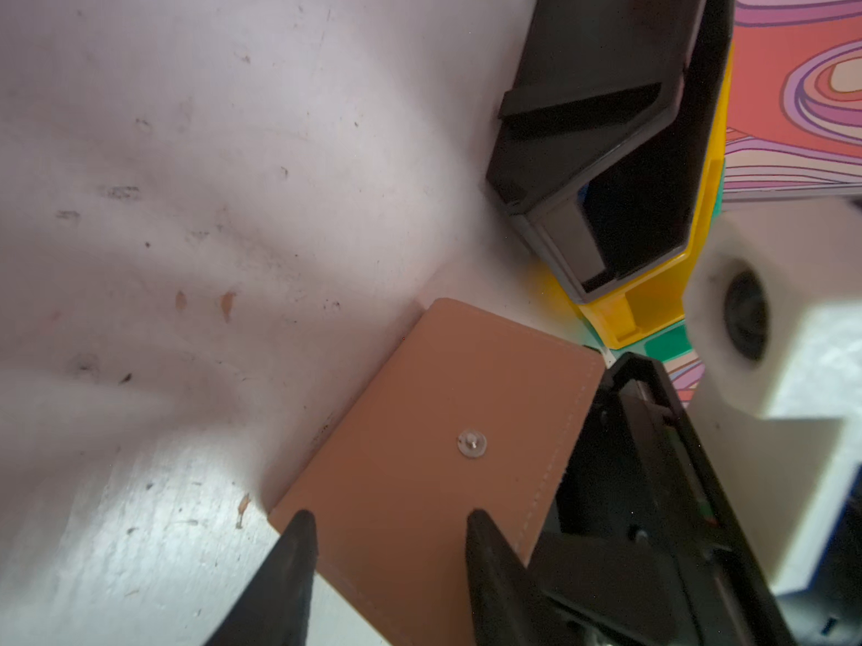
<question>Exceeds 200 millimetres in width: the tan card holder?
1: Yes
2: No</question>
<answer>2</answer>
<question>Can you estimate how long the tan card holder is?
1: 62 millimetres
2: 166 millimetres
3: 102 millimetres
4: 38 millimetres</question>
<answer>3</answer>
